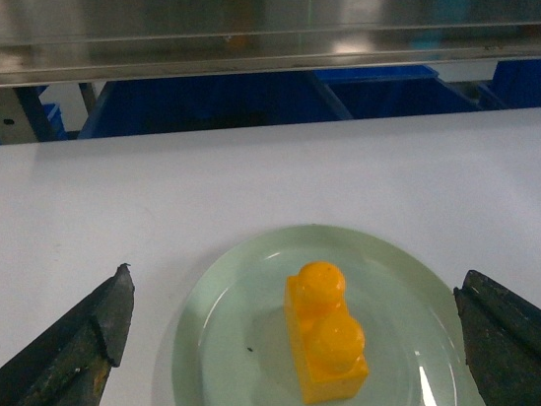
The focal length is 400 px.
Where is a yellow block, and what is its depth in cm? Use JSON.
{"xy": [325, 335], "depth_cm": 19.4}
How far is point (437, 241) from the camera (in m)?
0.311
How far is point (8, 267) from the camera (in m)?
0.287
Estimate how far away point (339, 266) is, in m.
0.283
